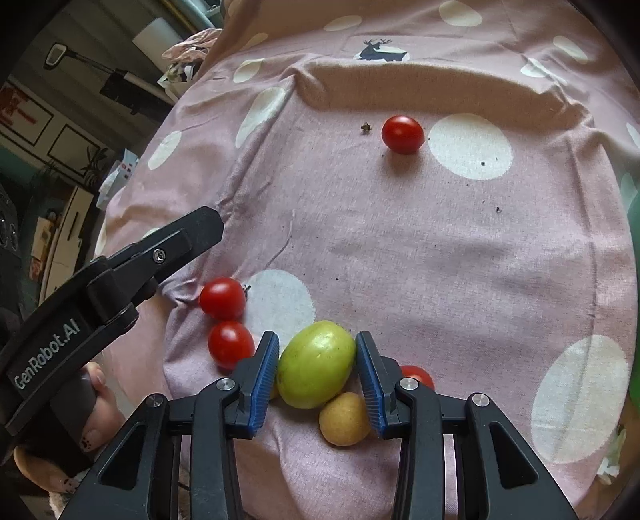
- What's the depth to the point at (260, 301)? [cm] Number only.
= 15.6
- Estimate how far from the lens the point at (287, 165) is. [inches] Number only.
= 7.0
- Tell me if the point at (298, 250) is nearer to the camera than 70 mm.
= no
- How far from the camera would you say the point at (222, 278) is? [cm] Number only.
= 14.7
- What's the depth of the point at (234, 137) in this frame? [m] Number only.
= 0.209
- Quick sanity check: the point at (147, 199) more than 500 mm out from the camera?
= no
